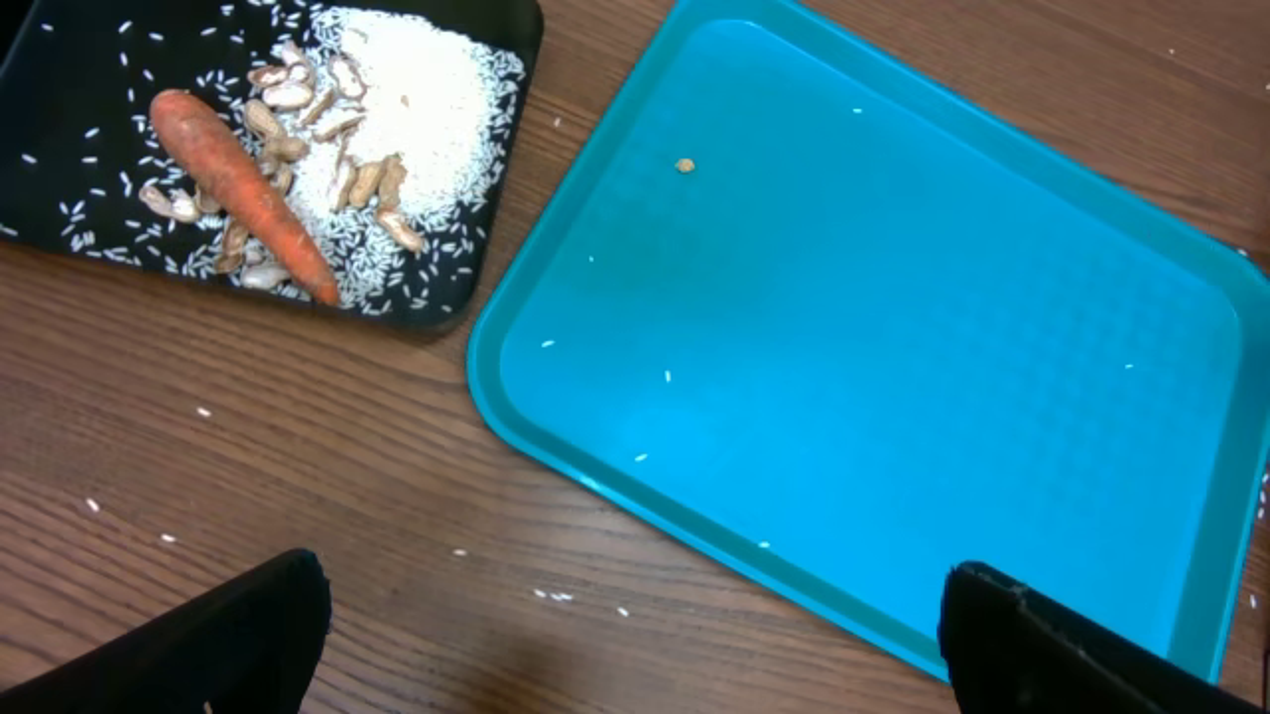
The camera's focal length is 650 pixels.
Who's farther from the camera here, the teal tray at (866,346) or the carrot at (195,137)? The farther one is the teal tray.
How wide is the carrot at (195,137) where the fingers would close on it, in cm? I'd estimate 2.2 centimetres.
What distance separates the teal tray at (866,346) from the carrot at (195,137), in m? Around 0.342 metres.
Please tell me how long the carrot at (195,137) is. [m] Roughly 0.117 metres at its longest.
